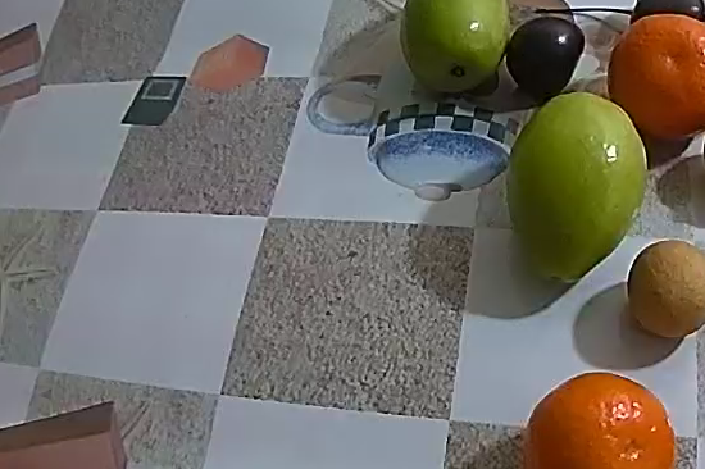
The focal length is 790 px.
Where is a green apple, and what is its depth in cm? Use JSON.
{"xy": [574, 169], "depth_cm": 20.6}
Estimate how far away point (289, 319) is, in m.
0.231
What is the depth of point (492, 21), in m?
0.247
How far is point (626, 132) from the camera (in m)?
0.212
